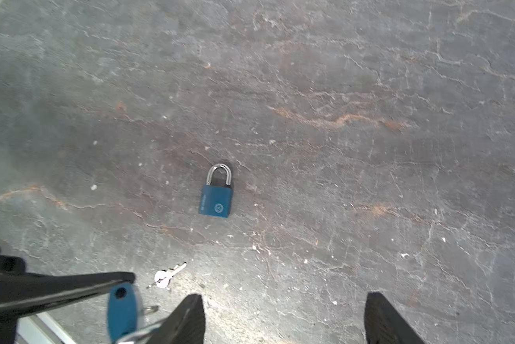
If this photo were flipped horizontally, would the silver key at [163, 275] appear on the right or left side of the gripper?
right
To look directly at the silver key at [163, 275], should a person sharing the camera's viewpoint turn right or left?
left
